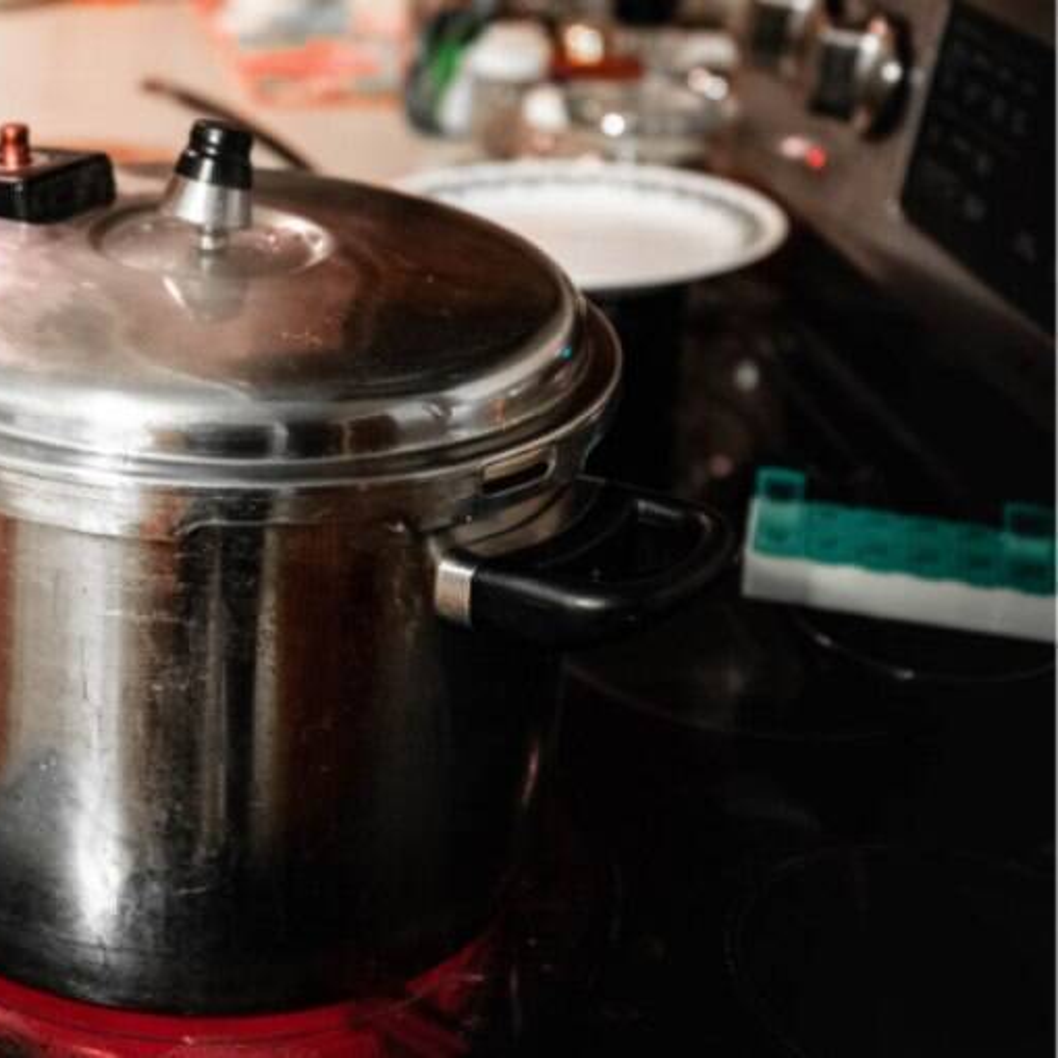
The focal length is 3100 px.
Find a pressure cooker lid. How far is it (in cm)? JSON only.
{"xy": [206, 329], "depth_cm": 90.7}
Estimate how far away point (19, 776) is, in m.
0.926
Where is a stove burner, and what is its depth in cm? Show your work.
Position in the image: (923, 651)
Opposite edges: (790, 620), (1050, 670)
Apparent size = sqrt((1050 - 790)^2 + (670 - 620)^2) = 265 px
Actual size ≈ 10.0 cm
Depth = focal length * actual size / apparent size = 3100 * 10.0 / 265 = 117.0 cm
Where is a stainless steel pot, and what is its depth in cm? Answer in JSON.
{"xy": [179, 547], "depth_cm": 87.8}
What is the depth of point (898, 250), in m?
1.403
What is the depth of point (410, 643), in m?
0.905
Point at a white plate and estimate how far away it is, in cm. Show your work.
Position in the image: (618, 219)
Opposite edges: (398, 186), (780, 244)
Apparent size = sqrt((780 - 398)^2 + (244 - 186)^2) = 386 px
Actual size ≈ 17.8 cm
Depth = focal length * actual size / apparent size = 3100 * 17.8 / 386 = 143.0 cm
